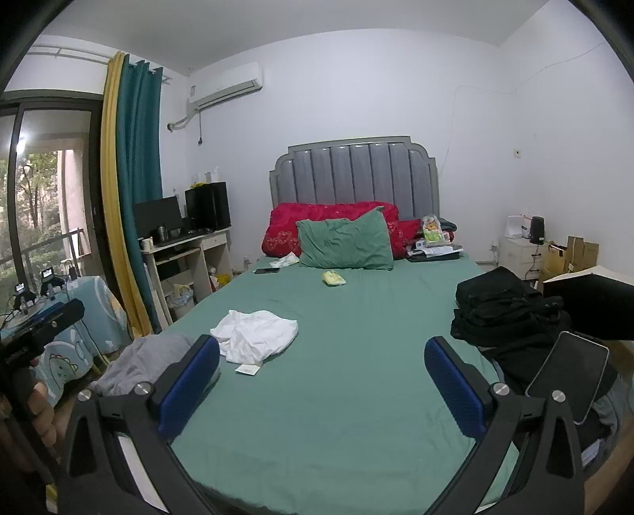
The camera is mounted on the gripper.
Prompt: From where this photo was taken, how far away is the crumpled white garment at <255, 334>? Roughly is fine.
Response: Approximately 70 cm

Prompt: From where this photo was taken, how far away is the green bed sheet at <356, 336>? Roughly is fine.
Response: Approximately 71 cm

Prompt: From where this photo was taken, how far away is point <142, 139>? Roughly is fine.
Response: Approximately 151 cm

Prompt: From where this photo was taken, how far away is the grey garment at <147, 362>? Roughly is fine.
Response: Approximately 46 cm

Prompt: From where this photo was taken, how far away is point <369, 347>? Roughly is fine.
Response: Approximately 65 cm

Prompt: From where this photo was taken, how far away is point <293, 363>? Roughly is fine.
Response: Approximately 61 cm

